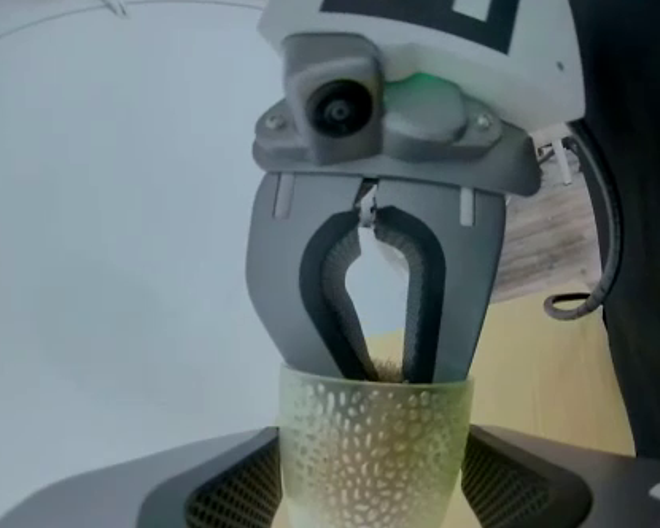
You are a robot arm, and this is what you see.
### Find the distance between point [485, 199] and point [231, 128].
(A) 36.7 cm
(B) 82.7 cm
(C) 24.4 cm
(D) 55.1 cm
B

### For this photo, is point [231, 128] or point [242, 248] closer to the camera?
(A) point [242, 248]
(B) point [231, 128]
A

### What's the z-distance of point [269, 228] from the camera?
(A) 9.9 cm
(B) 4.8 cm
A

